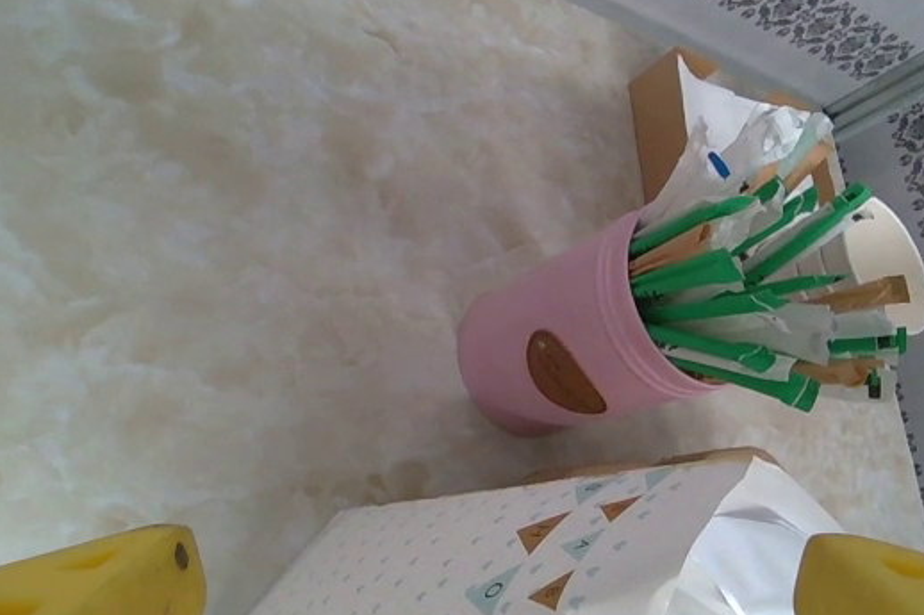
Estimate the distance from the fingertips to the pink cup at pixel (555, 348). Roughly is fine. Tell me briefly.

About 11 in.

